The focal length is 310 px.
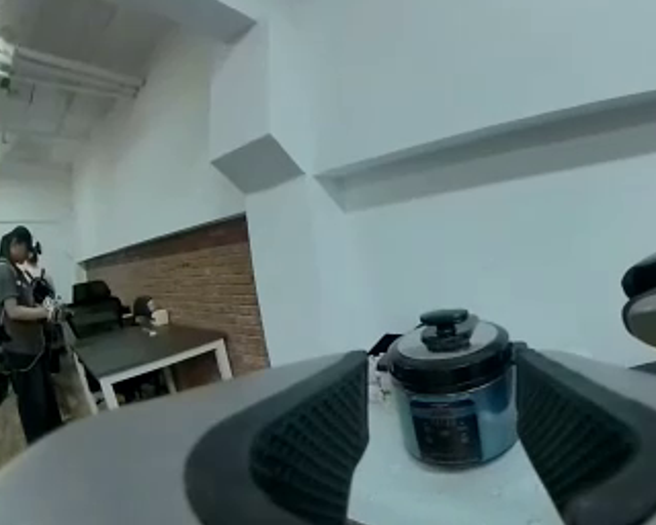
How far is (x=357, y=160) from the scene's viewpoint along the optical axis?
102.3 cm

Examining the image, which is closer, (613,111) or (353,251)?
(613,111)

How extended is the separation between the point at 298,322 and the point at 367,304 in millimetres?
283

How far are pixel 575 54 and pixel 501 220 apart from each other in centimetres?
56.5

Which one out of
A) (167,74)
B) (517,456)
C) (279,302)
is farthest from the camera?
(167,74)

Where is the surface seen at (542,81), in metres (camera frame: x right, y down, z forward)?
(0.546, -0.486, 0.592)

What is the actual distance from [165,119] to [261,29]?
1.38 m

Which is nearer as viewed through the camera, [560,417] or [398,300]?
[560,417]

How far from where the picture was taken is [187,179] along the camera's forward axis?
189.7cm

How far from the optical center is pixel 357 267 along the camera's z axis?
4.207 feet

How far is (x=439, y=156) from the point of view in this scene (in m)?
0.98

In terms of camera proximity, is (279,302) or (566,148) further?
(279,302)

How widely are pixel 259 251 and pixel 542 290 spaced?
1116 millimetres

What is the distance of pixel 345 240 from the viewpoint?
4.189 ft

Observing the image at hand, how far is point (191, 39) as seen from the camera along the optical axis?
187.1 centimetres

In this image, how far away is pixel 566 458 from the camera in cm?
7.0

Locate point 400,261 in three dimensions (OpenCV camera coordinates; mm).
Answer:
(266, 0, 1149)

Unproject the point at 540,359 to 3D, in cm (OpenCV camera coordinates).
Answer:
(7.1, 3.8, 9.1)

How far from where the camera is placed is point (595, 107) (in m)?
0.55

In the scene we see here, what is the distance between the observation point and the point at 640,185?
56.6 centimetres

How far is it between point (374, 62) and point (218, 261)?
150.4 centimetres

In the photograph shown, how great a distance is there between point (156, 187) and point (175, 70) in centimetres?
82.4

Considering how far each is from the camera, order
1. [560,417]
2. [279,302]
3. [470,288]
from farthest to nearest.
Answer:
[279,302], [470,288], [560,417]
